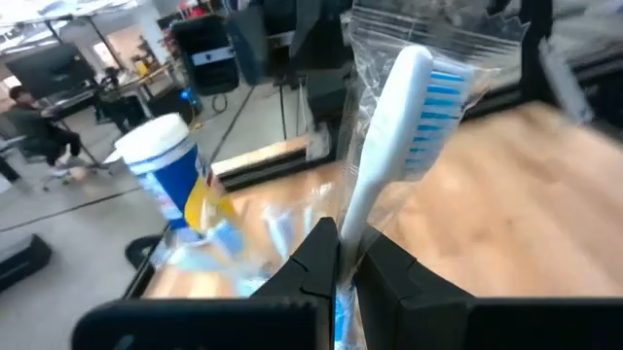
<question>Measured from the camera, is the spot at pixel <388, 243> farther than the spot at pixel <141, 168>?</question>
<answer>No</answer>
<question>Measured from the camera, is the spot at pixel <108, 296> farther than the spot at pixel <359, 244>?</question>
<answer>Yes</answer>
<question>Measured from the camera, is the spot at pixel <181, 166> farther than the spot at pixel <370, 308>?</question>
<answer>Yes</answer>
